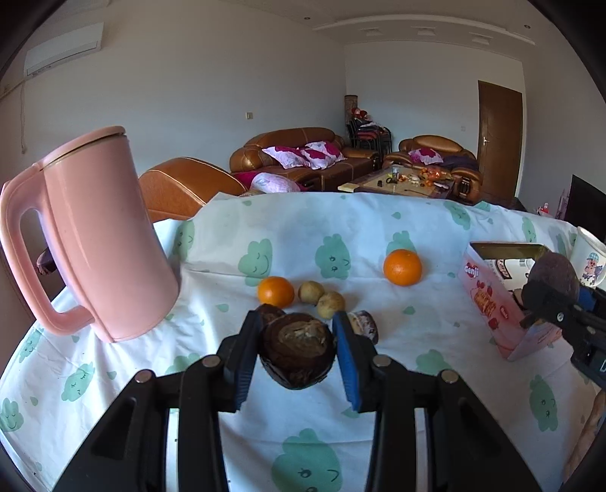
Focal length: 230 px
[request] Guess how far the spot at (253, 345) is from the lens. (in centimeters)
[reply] ~9.5cm
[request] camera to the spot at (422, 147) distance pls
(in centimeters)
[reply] ~306.8cm
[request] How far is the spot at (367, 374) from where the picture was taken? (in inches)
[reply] ~2.8in
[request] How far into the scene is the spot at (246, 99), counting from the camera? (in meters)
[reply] ~2.281m
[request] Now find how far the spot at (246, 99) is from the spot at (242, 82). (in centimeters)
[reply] ~23.9cm
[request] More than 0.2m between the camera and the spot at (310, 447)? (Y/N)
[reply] N
